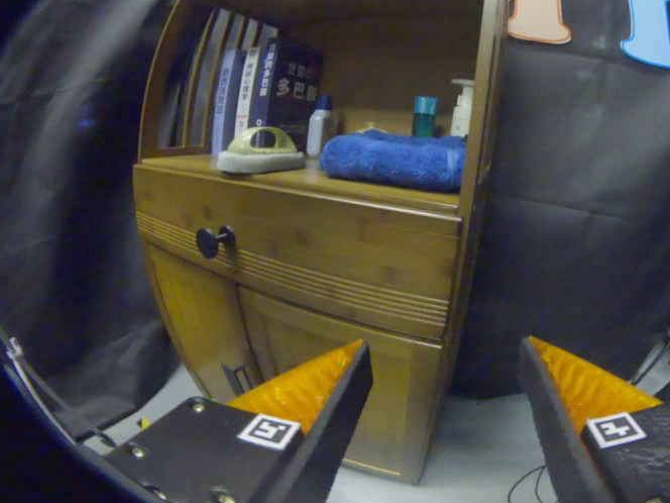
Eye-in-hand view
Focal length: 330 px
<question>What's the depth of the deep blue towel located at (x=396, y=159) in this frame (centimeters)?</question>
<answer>approx. 32.6 centimetres</answer>
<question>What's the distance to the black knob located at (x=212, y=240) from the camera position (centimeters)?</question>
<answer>approx. 37.1 centimetres</answer>
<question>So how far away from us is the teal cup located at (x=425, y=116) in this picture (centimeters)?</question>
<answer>approx. 50.0 centimetres</answer>
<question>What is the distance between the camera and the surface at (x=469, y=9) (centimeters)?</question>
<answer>approx. 42.2 centimetres</answer>
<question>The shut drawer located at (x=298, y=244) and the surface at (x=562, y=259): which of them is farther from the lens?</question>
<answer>the surface at (x=562, y=259)</answer>
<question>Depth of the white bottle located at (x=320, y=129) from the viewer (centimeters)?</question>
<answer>approx. 59.5 centimetres</answer>
